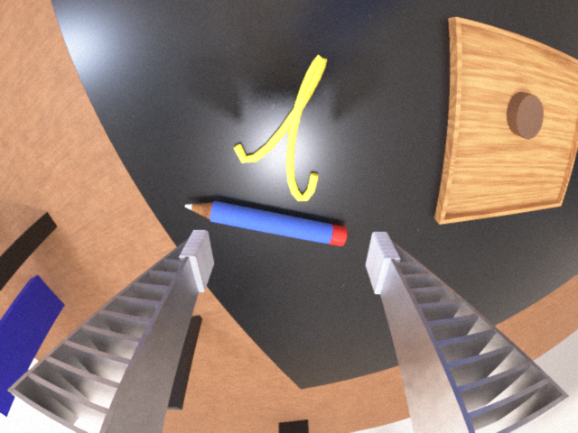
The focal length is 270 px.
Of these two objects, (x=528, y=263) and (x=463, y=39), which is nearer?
(x=463, y=39)

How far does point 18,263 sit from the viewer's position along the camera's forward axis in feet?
2.482

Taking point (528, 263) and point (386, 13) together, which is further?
point (528, 263)

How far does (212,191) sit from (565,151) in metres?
0.422

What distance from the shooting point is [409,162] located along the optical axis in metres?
0.218

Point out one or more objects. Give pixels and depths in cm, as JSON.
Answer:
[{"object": "marker", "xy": [271, 222], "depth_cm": 22.8}, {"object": "cap", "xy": [525, 115], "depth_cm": 17.0}, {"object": "tray", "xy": [483, 133], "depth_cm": 19.8}]

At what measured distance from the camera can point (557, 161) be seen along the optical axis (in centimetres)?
20.8

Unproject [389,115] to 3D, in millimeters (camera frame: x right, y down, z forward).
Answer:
(82, -82, 197)

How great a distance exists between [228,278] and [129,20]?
0.272 meters

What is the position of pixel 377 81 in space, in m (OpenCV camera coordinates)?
(0.069, -0.105, 0.182)

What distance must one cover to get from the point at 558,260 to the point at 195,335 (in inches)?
58.23

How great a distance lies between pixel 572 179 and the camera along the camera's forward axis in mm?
222

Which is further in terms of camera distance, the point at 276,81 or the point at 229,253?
the point at 229,253

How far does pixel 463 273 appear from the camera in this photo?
11.68 inches

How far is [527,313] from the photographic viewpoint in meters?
1.645

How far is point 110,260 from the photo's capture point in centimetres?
116.6

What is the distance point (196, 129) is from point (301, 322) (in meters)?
0.262

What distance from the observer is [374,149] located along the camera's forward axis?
0.212 meters
